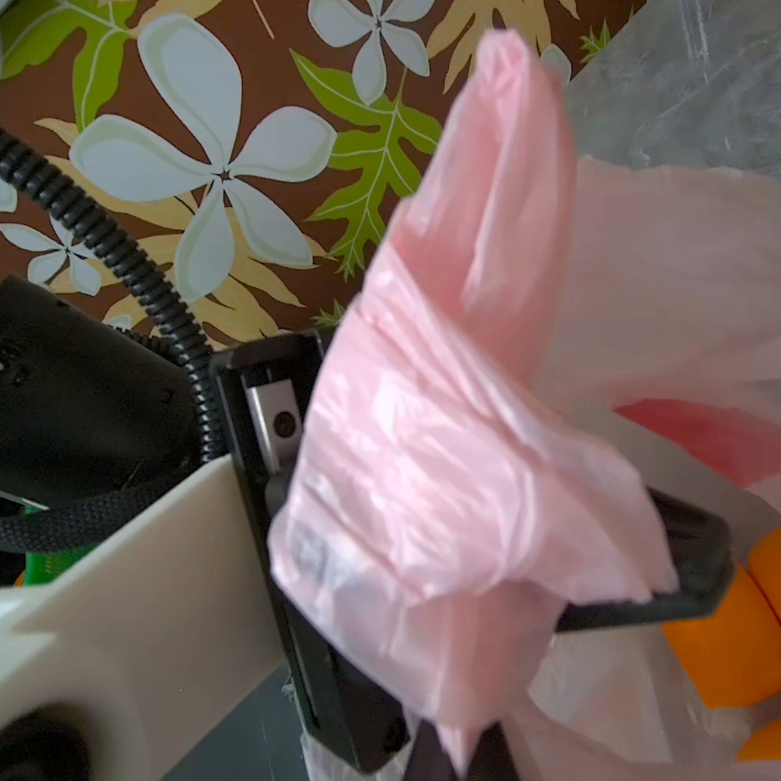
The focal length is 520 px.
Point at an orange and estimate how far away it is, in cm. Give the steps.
Pixel: (734, 651)
Edge pixels: (686, 672), (776, 620)
Apparent size = √((776 - 686)² + (672 - 620)²) = 104 px
Actual size ≈ 4.9 cm
Depth = focal length · actual size / apparent size = 520 · 4.9 / 104 = 24.5 cm
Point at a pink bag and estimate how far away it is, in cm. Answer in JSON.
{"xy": [407, 535], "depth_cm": 7.2}
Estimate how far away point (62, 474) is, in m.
0.157
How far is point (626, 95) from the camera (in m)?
0.584
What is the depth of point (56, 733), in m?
0.073
